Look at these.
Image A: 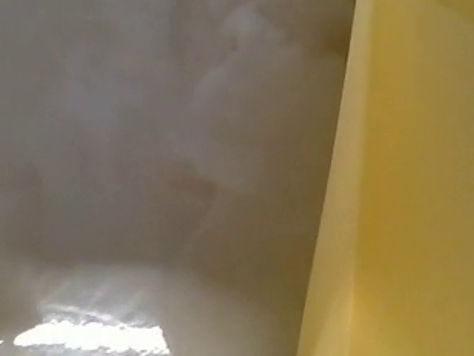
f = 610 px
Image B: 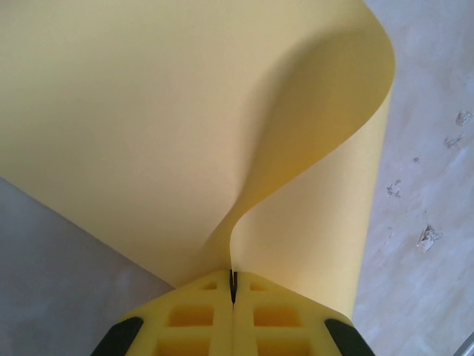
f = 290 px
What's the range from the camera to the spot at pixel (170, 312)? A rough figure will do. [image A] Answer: 11 cm.
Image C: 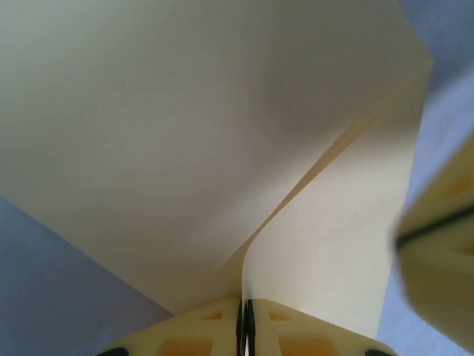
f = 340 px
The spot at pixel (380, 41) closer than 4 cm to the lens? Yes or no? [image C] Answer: No.
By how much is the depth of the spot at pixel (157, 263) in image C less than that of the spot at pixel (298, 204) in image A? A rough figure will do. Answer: 4 cm.
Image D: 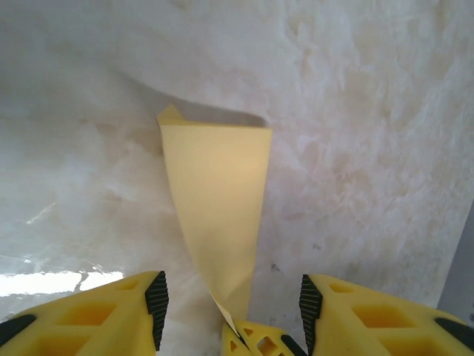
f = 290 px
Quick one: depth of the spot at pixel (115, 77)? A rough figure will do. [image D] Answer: 14 cm.
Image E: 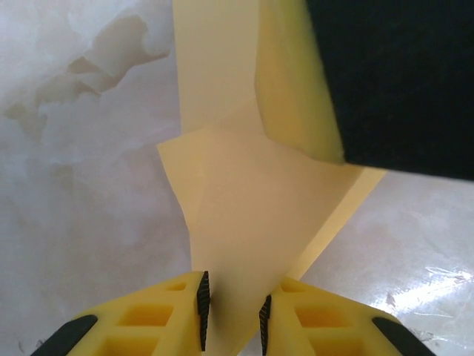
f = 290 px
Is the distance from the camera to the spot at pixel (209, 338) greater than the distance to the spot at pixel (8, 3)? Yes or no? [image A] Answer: Yes.
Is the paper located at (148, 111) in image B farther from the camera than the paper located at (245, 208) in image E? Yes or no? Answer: No.
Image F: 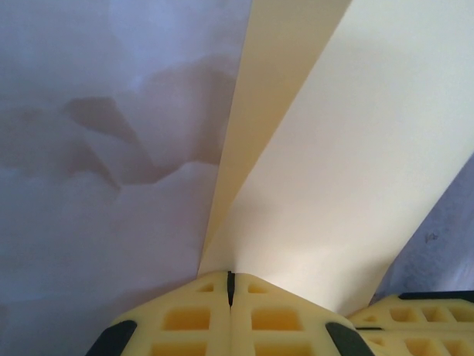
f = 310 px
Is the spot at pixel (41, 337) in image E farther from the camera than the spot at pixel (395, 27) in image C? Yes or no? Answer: Yes.
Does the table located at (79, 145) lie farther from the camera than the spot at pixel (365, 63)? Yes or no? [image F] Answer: No.
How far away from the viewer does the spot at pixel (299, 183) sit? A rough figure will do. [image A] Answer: 12 cm.
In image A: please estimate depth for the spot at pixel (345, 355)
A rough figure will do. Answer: 13 cm.
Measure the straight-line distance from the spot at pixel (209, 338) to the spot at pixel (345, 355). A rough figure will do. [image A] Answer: 3 cm.
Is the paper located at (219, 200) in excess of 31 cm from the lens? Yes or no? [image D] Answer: No.
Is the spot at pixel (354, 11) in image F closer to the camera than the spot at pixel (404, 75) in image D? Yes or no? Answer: Yes.
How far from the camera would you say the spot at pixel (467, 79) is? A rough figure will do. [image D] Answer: 40 cm.
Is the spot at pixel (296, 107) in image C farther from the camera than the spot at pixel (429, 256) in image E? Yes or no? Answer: No.
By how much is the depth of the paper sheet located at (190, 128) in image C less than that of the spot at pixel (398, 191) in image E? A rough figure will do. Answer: 4 cm.
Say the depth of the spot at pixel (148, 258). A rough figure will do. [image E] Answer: 12 cm.
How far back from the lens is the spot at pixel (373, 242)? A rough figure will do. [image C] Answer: 11 cm.
